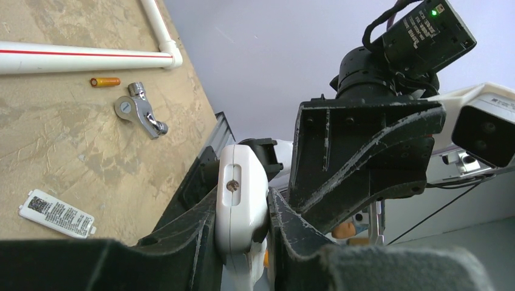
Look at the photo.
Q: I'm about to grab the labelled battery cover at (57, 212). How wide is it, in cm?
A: approx. 2.3 cm
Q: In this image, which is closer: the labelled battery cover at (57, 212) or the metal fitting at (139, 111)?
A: the labelled battery cover
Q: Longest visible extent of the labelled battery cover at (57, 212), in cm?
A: approx. 5.8 cm
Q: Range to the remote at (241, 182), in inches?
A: approx. 4.1 in
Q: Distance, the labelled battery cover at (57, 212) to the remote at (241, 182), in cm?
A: approx. 20.2 cm
